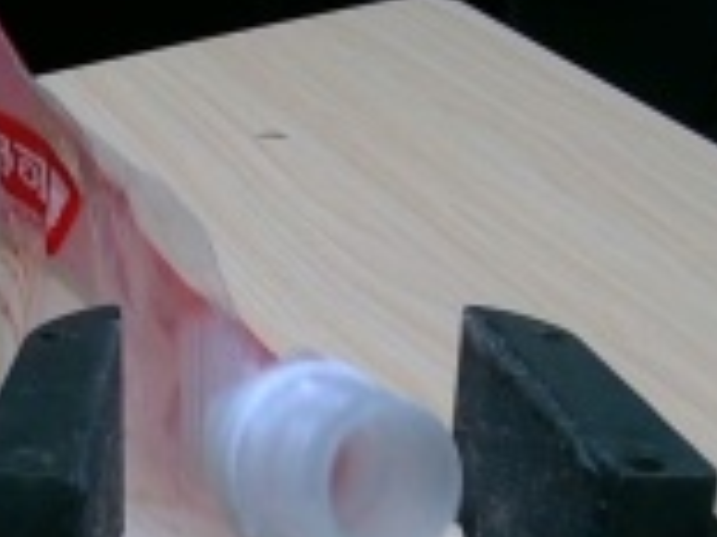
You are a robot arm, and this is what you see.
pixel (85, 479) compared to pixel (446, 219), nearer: pixel (85, 479)
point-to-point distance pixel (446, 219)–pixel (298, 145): 8.8 cm
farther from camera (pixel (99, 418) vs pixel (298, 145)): pixel (298, 145)
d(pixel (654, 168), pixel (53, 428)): 51.4 cm
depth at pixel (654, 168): 55.3 cm
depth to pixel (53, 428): 7.3 cm
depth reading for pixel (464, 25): 66.5 cm
